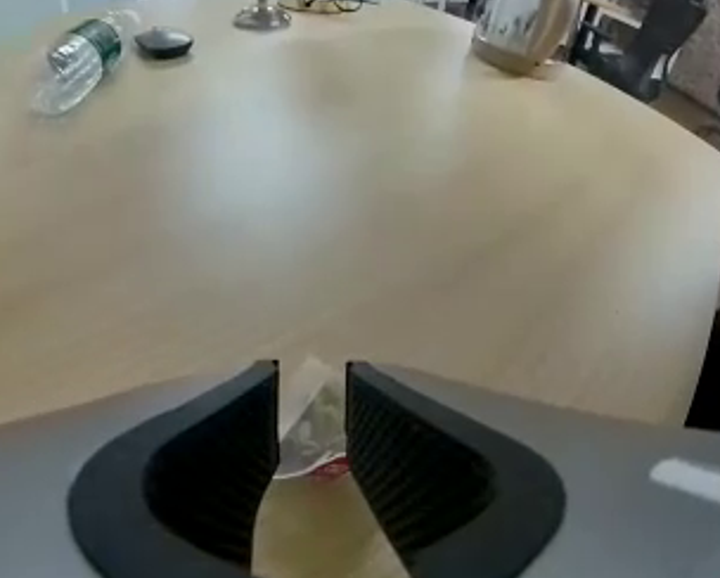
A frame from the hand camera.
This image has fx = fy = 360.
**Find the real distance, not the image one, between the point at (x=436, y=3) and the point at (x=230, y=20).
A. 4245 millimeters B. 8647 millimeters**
A.

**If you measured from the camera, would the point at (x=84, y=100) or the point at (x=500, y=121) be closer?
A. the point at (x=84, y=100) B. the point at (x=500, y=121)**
A.

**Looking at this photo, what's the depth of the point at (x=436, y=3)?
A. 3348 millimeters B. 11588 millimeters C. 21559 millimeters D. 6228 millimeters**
A.

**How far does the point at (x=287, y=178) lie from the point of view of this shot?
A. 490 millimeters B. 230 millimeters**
B.

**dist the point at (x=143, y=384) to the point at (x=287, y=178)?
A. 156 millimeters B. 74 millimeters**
A.

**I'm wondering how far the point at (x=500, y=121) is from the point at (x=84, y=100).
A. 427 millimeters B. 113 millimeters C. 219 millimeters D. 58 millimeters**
A.

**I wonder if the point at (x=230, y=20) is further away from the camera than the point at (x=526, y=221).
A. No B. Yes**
B.

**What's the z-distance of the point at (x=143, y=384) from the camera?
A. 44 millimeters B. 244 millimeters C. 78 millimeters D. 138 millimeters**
D.

